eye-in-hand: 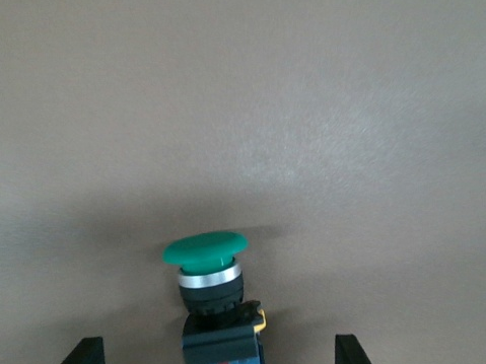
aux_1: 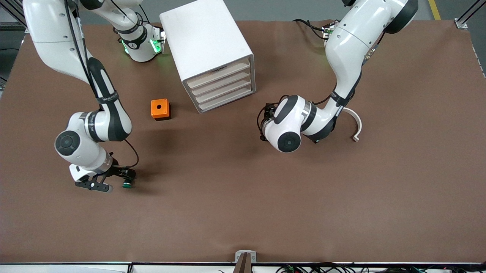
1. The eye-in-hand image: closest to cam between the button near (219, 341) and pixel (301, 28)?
The button near (219, 341) is closer.
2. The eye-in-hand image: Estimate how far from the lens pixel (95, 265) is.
It's 19.4 centimeters away.
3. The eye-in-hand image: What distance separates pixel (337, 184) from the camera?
19.4 centimeters from the camera.
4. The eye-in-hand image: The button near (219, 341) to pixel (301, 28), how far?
Roughly 15.0 centimeters.
